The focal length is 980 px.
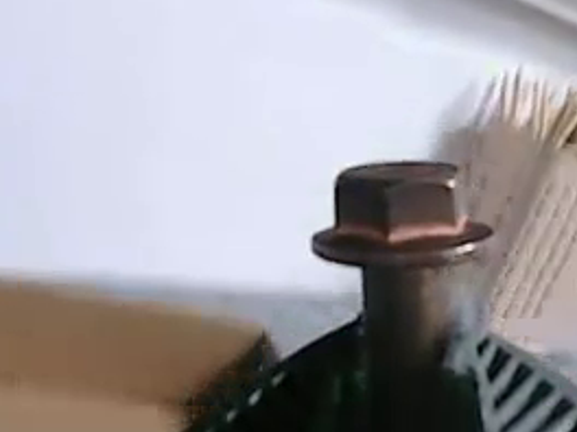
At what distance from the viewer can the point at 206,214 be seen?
1.976 ft

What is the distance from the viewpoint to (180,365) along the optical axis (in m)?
0.47

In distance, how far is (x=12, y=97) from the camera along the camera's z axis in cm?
51.0

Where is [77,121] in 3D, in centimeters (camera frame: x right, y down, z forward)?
(-10.8, -5.0, 53.4)

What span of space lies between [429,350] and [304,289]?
559 mm

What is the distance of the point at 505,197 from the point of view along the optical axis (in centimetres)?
65.7

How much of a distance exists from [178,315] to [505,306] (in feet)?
0.95

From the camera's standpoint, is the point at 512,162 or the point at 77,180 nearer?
the point at 77,180

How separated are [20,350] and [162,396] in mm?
68

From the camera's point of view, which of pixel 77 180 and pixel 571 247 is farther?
pixel 571 247

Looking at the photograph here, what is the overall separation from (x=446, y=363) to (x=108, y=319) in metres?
0.35

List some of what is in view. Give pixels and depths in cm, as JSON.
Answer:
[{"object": "copper-coloured hex-head bolt", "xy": [403, 304], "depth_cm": 11.6}]

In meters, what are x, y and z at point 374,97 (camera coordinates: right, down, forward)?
(0.055, -0.076, 0.626)

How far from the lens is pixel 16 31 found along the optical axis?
49.7 cm

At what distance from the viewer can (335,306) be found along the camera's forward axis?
2.236 feet

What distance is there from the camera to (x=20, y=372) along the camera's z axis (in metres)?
0.45

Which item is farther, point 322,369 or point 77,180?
point 77,180

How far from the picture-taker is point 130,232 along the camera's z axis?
581mm
